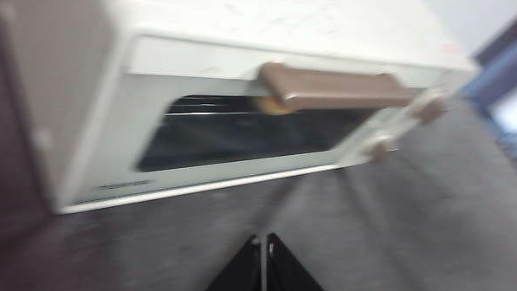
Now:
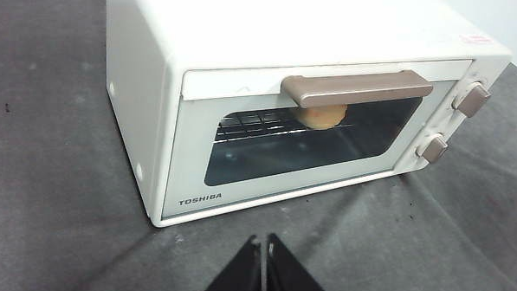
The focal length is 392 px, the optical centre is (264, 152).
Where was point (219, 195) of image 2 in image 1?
[147, 181]
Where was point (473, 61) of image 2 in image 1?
[446, 72]
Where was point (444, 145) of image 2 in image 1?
[392, 148]
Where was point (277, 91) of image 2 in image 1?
[252, 77]
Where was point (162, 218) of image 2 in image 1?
[70, 204]
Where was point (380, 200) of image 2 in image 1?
[317, 194]
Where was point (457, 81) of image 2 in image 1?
[425, 89]
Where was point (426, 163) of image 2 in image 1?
[368, 160]
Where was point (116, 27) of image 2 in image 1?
out of view
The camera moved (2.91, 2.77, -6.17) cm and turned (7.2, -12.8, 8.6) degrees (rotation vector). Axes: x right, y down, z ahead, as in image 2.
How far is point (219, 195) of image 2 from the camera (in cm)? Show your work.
Same point in image 1: (147, 181)
Lens distortion: small
Corrected for the turn = (147, 181) rotated by (-7.2, 12.8, -8.6) degrees = (245, 240)
Disparity in y = 240 - 195 = 45 px
Pixels from centre = 240 - 152 = 88 px
Depth = (focal length * move down - pixels from centre * move ahead) / disparity = (392 * 2.77 - 88 * (-6.17)) / 45 = (1085.84 - (-542.96)) / 45 = 1628.8 / 45 = 36.2 cm
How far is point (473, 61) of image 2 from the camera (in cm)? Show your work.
Same point in image 1: (446, 72)
Lens distortion: small
Corrected for the turn = (446, 72) rotated by (-7.2, 12.8, -8.6) degrees = (548, 79)
Disparity in x = 548 - 473 = 75 px
Pixels from centre = 548 - 264 = 284 px
Depth = (focal length * move right - pixels from centre * move ahead) / disparity = (392 * 2.91 - 284 * (-6.17)) / 75 = (1140.72 - (-1752.28)) / 75 = 2893 / 75 = 38.6 cm
